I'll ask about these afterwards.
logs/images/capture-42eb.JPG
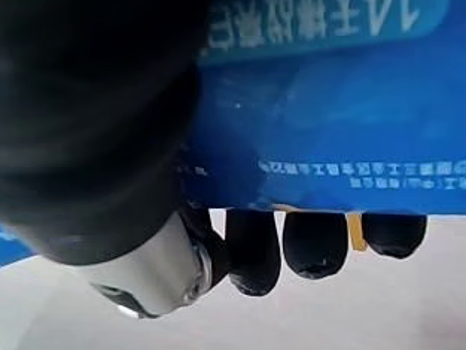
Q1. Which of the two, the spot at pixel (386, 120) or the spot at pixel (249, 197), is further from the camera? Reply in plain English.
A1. The spot at pixel (249, 197) is further.

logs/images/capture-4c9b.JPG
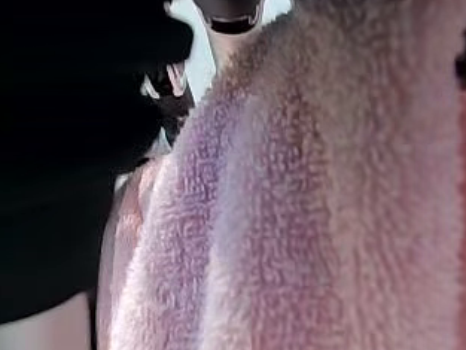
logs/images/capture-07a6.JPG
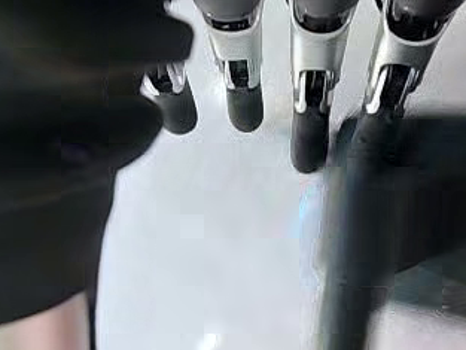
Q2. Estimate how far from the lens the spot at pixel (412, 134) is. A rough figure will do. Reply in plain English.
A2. Its depth is about 16 cm.

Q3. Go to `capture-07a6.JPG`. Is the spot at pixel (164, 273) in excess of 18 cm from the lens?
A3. yes

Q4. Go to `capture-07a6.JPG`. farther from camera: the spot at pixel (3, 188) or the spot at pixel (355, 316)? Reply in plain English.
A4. The spot at pixel (355, 316).

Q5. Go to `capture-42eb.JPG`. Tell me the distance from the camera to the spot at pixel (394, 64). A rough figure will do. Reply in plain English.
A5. I'd estimate 8 cm.

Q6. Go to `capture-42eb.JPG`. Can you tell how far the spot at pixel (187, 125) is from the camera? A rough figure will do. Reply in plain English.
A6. About 8 cm.

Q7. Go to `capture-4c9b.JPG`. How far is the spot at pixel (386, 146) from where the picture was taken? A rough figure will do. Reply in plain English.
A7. Roughly 7 cm.

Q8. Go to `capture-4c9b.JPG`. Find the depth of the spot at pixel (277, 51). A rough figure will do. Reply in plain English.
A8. About 8 cm from the camera.

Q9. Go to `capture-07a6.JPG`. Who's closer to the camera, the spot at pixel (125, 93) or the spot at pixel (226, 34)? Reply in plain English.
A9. The spot at pixel (125, 93), it seems.

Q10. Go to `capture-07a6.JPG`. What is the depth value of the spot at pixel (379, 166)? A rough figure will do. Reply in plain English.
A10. Estimated at 12 cm.

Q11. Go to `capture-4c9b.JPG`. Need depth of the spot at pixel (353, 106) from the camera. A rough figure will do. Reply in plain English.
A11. 7 cm from the camera.

